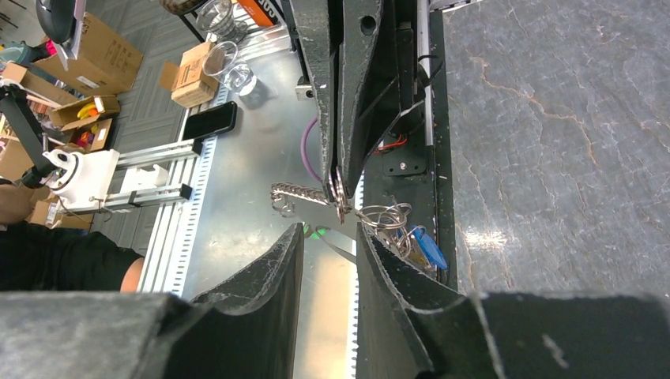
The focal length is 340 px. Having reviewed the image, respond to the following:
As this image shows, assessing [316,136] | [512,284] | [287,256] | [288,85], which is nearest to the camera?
[287,256]

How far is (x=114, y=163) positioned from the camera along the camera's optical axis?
2.739ft

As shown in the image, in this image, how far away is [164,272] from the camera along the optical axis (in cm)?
67.7

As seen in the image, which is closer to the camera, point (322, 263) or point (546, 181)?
point (546, 181)

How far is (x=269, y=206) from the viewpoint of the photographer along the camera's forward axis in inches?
24.86

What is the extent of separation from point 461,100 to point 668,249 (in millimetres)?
327

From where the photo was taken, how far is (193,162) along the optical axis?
2.513ft

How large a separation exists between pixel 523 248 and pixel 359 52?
39.7cm

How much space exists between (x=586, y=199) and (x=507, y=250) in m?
0.119

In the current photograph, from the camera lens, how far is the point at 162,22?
2.814 m

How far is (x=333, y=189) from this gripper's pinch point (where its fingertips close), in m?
0.024

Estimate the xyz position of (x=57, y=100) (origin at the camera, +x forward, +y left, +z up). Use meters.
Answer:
(2.554, 2.094, 0.680)

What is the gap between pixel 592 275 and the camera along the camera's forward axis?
15.94 inches

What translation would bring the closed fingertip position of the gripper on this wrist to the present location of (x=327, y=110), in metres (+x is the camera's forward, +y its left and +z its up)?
(0.014, 0.001, 0.056)

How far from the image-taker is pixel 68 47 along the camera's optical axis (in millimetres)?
458

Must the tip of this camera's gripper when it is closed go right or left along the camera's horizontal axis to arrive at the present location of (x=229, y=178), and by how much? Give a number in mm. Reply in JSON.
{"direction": "left", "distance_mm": 212}

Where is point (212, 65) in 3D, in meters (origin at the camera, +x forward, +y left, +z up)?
(0.748, 0.266, 0.276)

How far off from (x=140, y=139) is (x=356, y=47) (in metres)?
2.510

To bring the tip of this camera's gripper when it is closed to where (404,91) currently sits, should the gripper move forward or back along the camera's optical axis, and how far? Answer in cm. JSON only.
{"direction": "forward", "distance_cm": 5.8}

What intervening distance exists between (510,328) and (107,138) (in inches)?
116.93

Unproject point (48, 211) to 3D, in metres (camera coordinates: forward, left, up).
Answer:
(2.055, 1.738, -0.128)

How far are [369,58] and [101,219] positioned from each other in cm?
249.7

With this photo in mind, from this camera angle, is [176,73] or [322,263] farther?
[176,73]

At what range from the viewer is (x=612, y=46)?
496 millimetres

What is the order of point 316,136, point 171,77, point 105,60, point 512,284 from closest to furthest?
1. point 512,284
2. point 316,136
3. point 171,77
4. point 105,60

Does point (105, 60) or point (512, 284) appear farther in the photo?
point (105, 60)

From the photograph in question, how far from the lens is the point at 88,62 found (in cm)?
235.6
